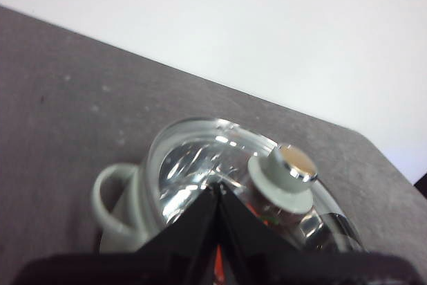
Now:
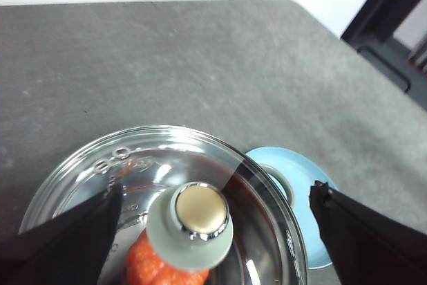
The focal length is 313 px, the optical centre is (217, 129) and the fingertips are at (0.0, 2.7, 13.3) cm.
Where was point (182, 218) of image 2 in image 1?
[285, 159]
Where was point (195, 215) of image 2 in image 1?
[294, 162]
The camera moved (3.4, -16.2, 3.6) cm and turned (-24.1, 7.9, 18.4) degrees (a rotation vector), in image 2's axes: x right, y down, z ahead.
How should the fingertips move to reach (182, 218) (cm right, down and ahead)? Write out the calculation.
In image 1: (285, 159)
Lens distortion: small
Without the rotation = (285, 159) rotated by (24.1, -7.9, -18.4) degrees = (228, 9)
Disparity in y = 9 - 218 = -209 px
Pixels from centre = 9 - 129 = -120 px
Depth = (focal length · move down - pixels from centre · move ahead) / disparity = (313 · (-16.2) - (-120) · 3.6) / (-209) = (-5070.6 - (-432)) / (-209) = -4638.6 / (-209) = 22.2 cm
Right of the camera = (x - centre x) · depth / focal length = (182 - 217) · 22.2 / 313 = -2.5 cm
Down from the camera = (y - centre y) · depth / focal length = (218 - 129) · 22.2 / 313 = 6.3 cm
From the fingertips = (right, down, depth) - fingertips = (-2.5, 6.3, 22.2) - (0.0, 2.7, 13.3) = (-2.5, 3.6, 8.9) cm
Would closing now pinch that exact spot? no
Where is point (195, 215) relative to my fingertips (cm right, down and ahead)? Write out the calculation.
In image 1: (294, 162)
Lens distortion: small
Without the rotation = (294, 162) rotated by (24.1, -7.9, -18.4) degrees = (238, 9)
Disparity in y = 9 - 215 = -206 px
Pixels from centre = 9 - 129 = -120 px
Depth = (focal length · move down - pixels from centre · move ahead) / disparity = (313 · (-16.2) - (-120) · 3.6) / (-206) = (-5070.6 - (-432)) / (-206) = -4638.6 / (-206) = 22.5 cm
Right of the camera = (x - centre x) · depth / focal length = (195 - 217) · 22.5 / 313 = -1.6 cm
Down from the camera = (y - centre y) · depth / focal length = (215 - 129) · 22.5 / 313 = 6.2 cm
From the fingertips = (right, down, depth) - fingertips = (-1.6, 6.2, 22.5) - (0.0, 2.7, 13.3) = (-1.6, 3.5, 9.2) cm
Would closing now pinch that exact spot? no
